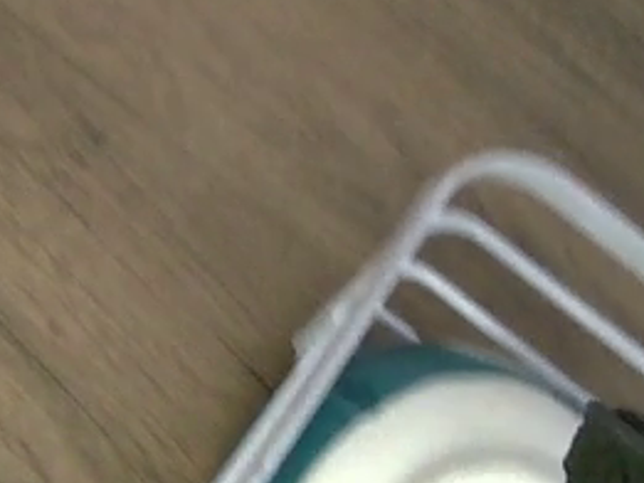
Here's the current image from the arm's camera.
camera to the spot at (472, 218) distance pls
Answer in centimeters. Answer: 33.7 centimeters
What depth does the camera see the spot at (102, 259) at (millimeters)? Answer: 293 millimeters
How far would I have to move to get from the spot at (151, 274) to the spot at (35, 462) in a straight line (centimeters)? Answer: 6.5 centimeters
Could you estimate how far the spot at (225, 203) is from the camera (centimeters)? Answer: 30.9 centimeters
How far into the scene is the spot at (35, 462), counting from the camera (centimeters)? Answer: 27.8 centimeters
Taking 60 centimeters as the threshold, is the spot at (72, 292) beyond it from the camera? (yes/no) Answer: No
